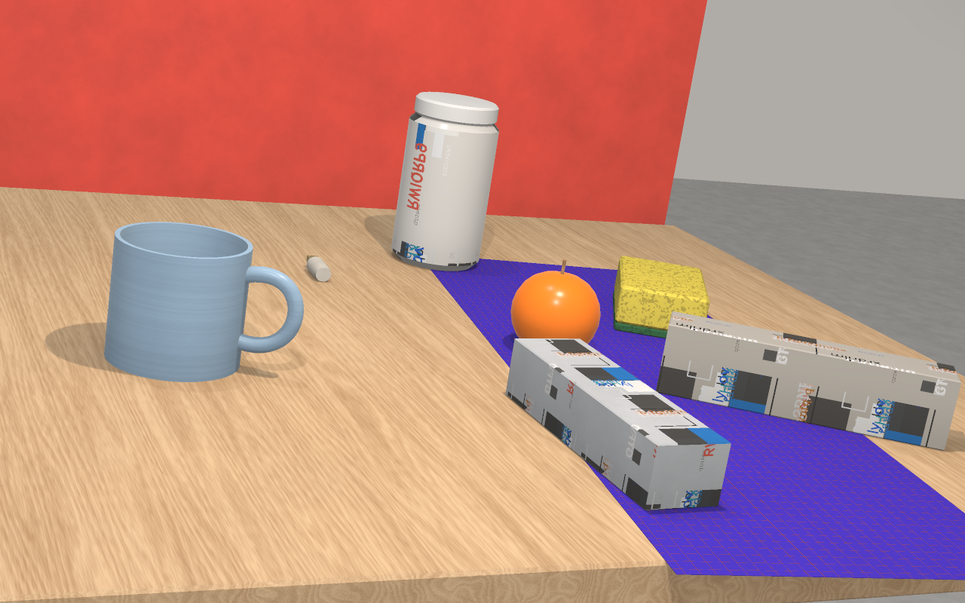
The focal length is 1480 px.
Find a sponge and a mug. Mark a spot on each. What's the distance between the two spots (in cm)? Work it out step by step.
Sponge: pixel (655, 295), depth ≈ 112.5 cm
Mug: pixel (187, 302), depth ≈ 87.1 cm
Gap across the image ≈ 30.4 cm
Depth gap = 112.5 − 87.1 = 25.4 cm
Total distance = √(gap across the image² + depth gap²) = √(30.4² + 25.4²) = 39.6 cm
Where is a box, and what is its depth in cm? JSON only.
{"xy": [618, 423], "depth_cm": 82.7}
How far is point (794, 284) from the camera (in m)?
4.728
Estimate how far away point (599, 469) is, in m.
0.844
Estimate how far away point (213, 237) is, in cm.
93.8
